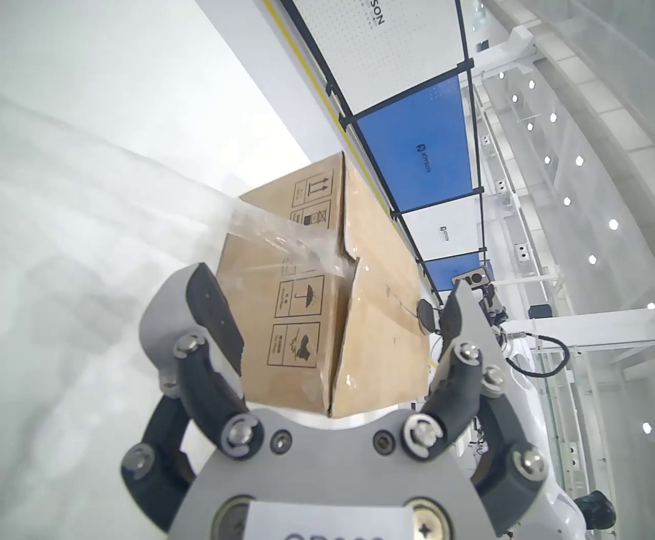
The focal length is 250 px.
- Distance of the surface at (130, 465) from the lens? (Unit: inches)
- That's 2.4 inches.
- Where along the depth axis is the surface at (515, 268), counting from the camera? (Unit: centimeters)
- The depth is 534.8 centimeters.
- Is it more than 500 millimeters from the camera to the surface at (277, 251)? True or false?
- False.
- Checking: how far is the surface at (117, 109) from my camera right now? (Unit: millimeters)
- 212 millimeters from the camera.
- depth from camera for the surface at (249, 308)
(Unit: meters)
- 0.229 meters from the camera.
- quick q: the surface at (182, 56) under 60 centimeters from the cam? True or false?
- True.
